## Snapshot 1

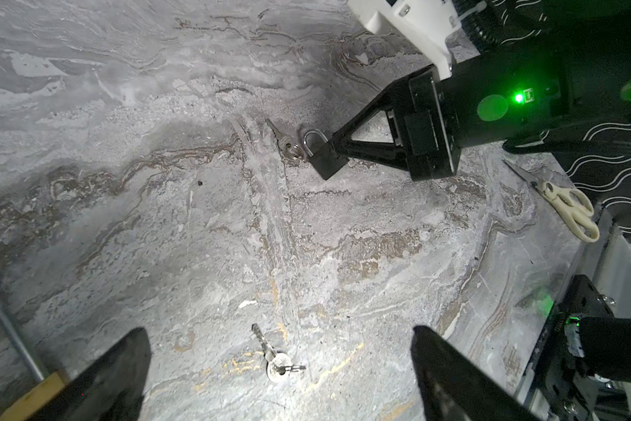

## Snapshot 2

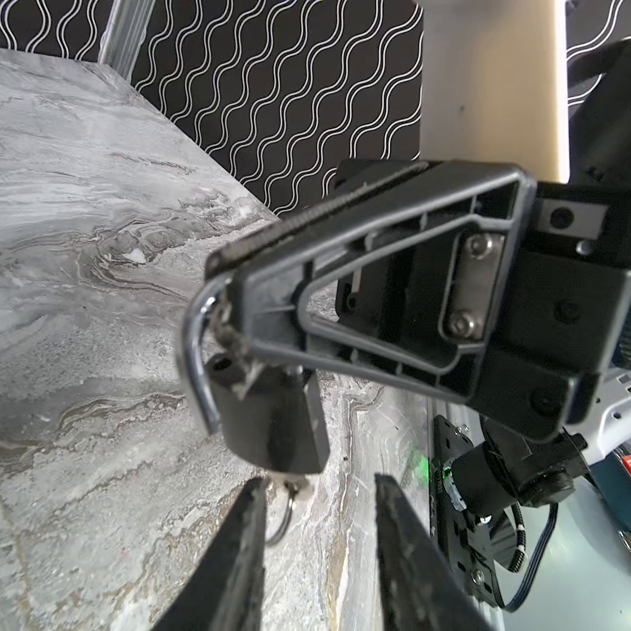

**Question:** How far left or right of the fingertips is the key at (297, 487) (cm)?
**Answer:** Left 0.7 cm

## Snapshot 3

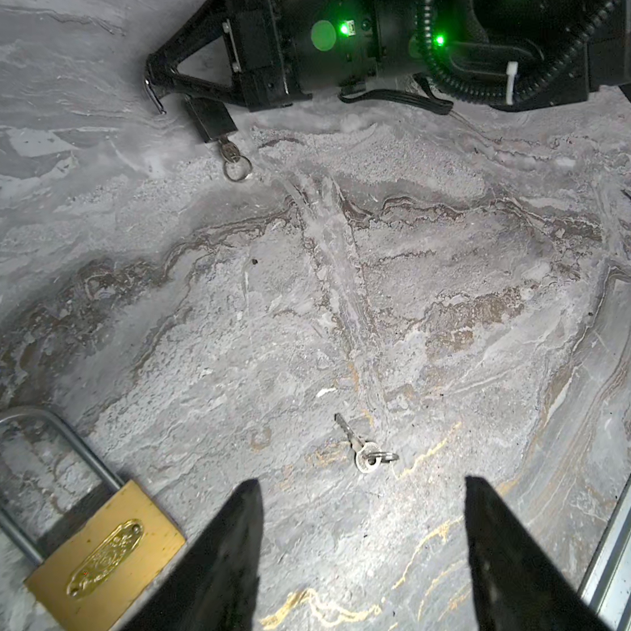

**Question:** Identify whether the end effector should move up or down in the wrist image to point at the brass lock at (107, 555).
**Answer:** Down

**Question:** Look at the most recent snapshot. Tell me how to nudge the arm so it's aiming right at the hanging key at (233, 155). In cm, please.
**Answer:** Left 10.1 cm, up 3.8 cm

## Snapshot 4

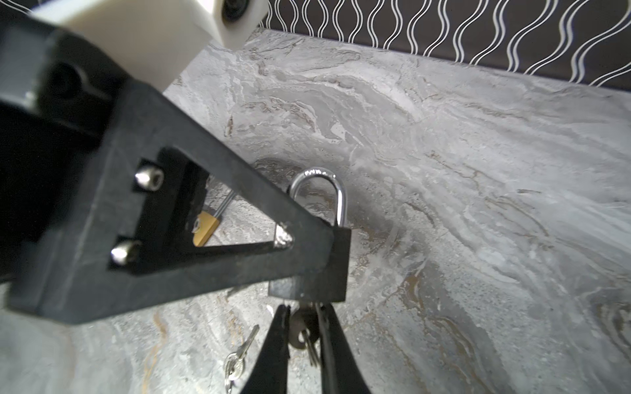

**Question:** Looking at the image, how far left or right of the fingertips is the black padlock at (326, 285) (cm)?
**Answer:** Right 1.0 cm

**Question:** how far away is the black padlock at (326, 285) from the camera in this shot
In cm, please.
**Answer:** 8.6 cm

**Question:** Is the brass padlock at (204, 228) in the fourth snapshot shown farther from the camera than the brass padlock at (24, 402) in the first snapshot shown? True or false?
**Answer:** True

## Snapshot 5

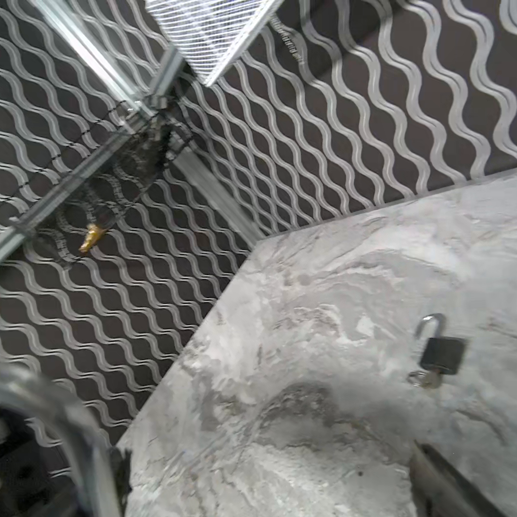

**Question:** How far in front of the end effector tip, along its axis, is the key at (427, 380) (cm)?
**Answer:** 15.9 cm

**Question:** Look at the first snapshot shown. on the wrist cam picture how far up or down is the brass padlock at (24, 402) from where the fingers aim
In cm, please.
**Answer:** Down 7.6 cm

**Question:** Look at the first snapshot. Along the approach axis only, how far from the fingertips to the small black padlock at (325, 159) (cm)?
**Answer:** 21.3 cm

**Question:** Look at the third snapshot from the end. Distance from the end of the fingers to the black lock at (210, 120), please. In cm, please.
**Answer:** 28.5 cm

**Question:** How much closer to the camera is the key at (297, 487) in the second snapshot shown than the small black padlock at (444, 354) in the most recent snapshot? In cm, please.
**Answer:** 19.0 cm

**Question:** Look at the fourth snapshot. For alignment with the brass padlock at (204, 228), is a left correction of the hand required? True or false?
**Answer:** True

